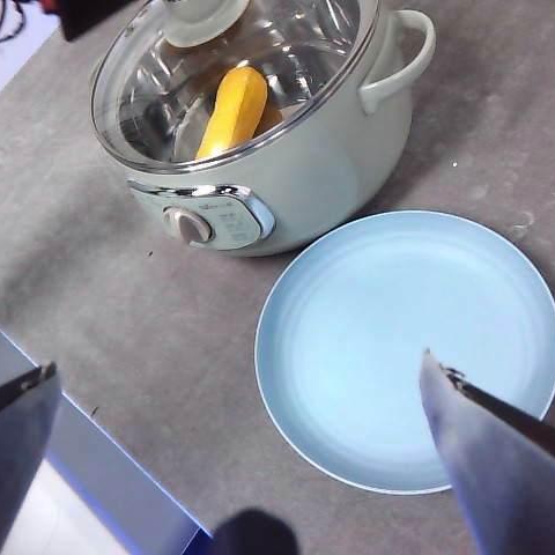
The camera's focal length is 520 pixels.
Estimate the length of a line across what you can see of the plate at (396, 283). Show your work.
Actual span ≈ 19.8 cm
Opposite edges: (285, 436), (525, 257)
Span in the image = √((525 - 285)² + (436 - 257)²) = 299 px
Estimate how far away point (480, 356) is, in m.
0.342
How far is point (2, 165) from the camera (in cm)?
70.0
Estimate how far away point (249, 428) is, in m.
0.388
